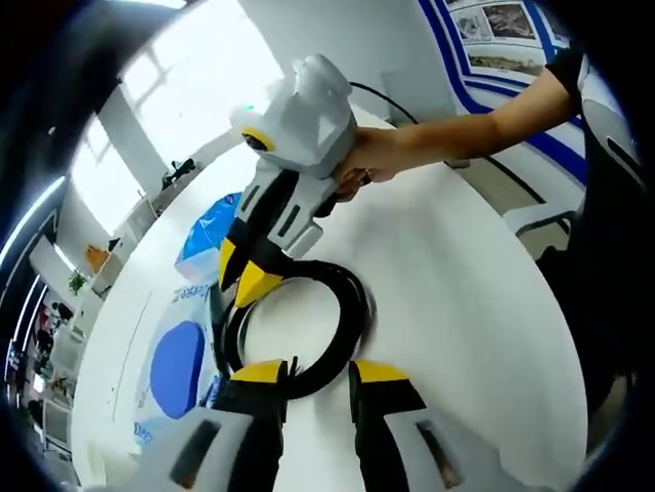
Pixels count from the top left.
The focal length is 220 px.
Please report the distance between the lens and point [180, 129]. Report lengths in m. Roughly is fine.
1.83 m.
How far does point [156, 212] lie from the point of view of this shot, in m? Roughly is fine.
1.98 m.
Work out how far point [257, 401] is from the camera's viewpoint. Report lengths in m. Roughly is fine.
0.07 m.
